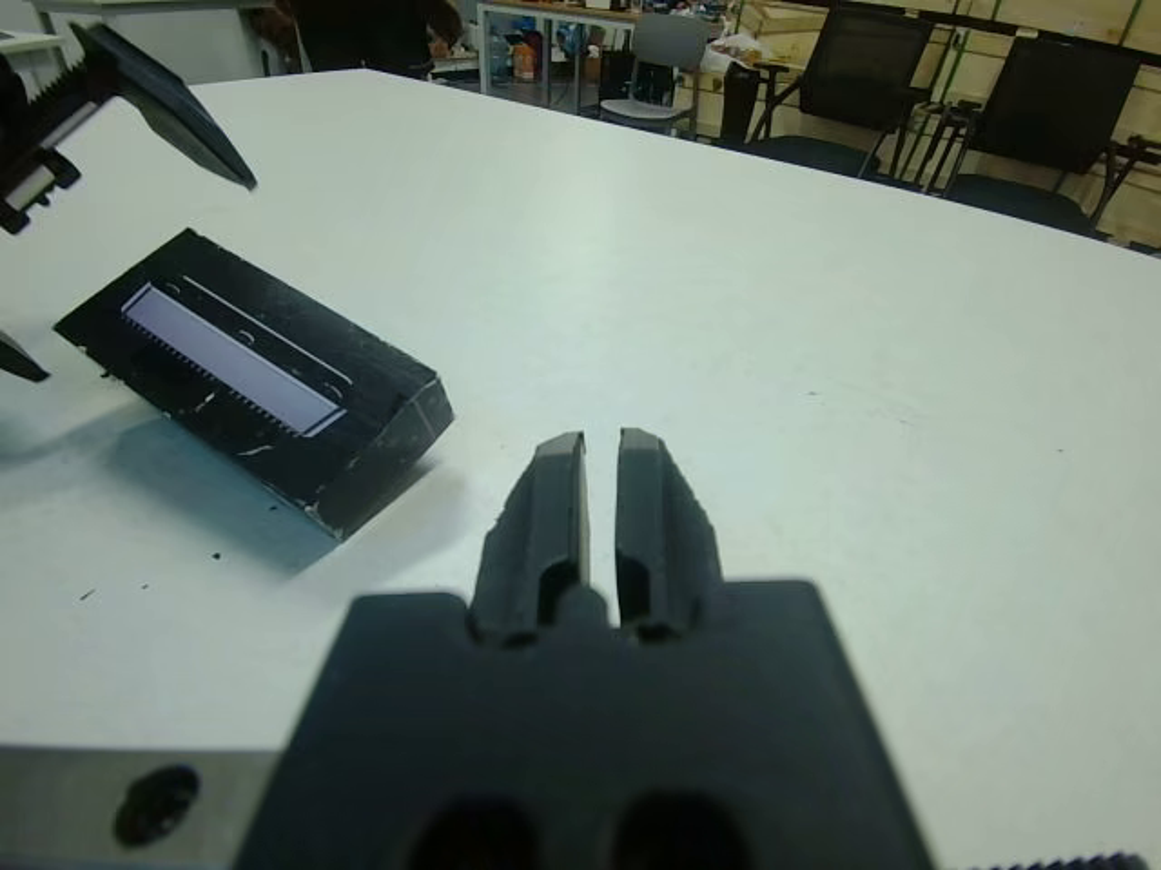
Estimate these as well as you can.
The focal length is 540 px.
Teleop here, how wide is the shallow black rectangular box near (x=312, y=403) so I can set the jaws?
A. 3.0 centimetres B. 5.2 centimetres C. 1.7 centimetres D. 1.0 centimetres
B
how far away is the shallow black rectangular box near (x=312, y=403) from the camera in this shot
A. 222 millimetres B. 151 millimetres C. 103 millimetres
B
